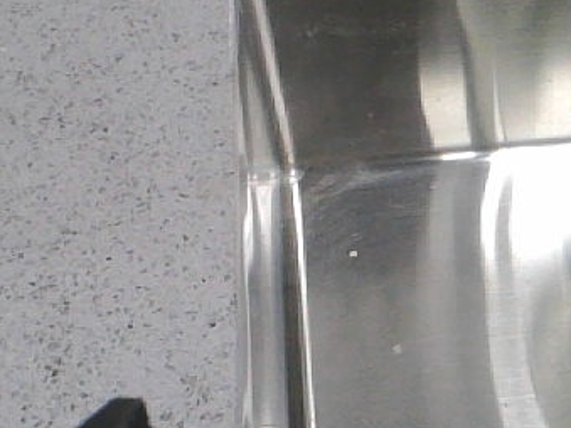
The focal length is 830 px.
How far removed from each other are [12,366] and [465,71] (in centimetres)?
32.3

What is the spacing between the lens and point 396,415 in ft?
1.53

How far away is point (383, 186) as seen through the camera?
550mm

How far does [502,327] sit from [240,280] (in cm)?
24.4

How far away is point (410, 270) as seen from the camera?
51.8cm

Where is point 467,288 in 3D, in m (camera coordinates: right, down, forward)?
(0.113, 0.047, 0.510)

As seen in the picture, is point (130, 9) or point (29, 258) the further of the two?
point (130, 9)

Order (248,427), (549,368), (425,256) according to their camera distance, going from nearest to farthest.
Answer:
1. (248,427)
2. (549,368)
3. (425,256)

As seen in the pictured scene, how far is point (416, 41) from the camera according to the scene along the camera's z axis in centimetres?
47.6

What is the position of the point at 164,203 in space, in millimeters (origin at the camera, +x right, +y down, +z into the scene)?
(-46, -4, 321)

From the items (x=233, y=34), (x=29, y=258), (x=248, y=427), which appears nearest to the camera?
(x=248, y=427)

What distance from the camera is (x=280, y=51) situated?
0.47 metres

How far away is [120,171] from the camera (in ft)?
1.09

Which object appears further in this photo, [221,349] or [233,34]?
[233,34]

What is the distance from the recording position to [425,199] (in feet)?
1.79

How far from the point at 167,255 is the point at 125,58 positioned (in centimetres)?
10.3

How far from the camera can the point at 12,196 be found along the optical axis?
328 mm

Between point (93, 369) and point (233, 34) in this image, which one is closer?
point (93, 369)

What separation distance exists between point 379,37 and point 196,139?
0.577ft

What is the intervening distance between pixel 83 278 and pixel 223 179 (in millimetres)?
64

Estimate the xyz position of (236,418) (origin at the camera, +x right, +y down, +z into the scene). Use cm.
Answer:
(-1.6, 6.8, 27.6)

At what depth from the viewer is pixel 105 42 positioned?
37.0 centimetres

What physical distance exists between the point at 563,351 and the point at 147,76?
294 millimetres
